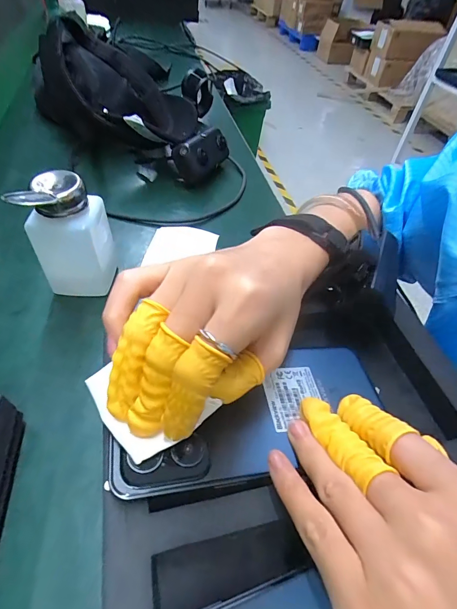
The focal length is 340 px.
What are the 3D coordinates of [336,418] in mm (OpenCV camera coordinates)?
(58, 61, 181)

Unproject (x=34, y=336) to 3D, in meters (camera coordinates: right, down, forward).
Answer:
(-0.165, 0.027, 0.287)

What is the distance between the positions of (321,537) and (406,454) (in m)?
0.05

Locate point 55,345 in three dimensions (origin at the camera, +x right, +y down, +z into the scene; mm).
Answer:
(-145, 34, 283)

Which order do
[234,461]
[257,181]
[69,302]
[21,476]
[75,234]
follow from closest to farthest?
1. [234,461]
2. [21,476]
3. [75,234]
4. [69,302]
5. [257,181]

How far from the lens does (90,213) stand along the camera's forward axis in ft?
0.93

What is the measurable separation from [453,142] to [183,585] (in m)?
0.33

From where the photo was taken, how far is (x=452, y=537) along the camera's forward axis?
0.11 m

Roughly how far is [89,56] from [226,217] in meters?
0.33

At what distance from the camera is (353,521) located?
0.423ft

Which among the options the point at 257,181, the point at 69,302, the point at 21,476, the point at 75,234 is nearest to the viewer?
the point at 21,476

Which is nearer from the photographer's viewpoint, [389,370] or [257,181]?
[389,370]

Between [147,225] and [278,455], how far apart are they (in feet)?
1.03

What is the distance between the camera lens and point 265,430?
187 millimetres

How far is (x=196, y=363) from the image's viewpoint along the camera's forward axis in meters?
0.13

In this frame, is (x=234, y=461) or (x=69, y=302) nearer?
(x=234, y=461)

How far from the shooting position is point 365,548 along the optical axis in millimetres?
119

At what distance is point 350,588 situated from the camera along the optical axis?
11.2cm

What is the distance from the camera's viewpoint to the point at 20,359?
27.2 centimetres

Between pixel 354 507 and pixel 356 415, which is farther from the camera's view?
pixel 356 415

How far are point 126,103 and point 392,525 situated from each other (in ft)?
1.89

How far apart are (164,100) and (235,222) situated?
0.812 feet

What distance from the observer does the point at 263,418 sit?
0.628ft
